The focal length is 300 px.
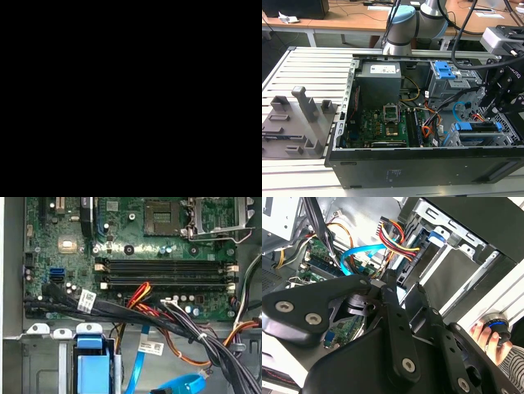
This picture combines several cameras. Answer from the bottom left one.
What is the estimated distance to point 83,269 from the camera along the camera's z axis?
13.46 inches

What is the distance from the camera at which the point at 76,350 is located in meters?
0.20

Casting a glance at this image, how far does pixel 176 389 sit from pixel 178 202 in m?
0.25

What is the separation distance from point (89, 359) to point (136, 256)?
0.18 metres

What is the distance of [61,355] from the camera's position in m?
0.20

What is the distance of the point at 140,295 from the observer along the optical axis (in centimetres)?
28.0

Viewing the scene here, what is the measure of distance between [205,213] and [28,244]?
0.679 feet

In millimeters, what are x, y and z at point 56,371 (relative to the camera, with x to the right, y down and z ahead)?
(-87, 88, 337)

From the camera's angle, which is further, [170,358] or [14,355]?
[170,358]

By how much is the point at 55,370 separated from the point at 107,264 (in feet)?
0.45

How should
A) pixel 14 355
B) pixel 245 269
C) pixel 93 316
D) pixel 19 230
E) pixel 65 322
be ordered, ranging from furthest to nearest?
pixel 245 269
pixel 65 322
pixel 19 230
pixel 14 355
pixel 93 316

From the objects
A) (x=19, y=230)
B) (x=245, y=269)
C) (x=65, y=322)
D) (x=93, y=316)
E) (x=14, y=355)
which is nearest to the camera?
(x=93, y=316)

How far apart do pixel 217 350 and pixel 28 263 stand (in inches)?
8.57

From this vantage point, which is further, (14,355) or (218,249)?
(218,249)

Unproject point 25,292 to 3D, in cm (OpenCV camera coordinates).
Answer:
(-12.0, -0.4, 33.1)

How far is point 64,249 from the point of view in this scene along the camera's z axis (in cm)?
34.2

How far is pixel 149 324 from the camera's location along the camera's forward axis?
28.2cm

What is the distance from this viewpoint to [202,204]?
36.9cm

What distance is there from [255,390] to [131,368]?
0.14 metres

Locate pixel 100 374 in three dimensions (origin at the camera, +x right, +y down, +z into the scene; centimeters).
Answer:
(-2.0, 5.3, 19.4)

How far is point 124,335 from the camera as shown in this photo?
13.82 inches

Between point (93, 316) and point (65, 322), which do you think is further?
point (65, 322)

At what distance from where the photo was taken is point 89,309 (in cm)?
26.8
